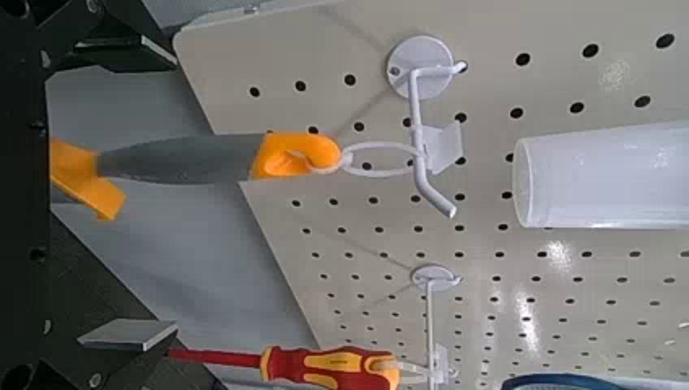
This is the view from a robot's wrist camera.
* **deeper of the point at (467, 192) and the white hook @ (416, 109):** the point at (467, 192)
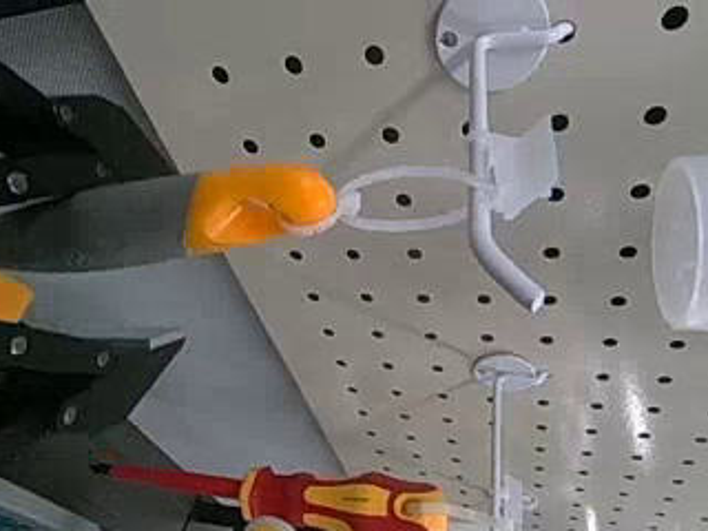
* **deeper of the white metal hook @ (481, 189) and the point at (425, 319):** the point at (425, 319)
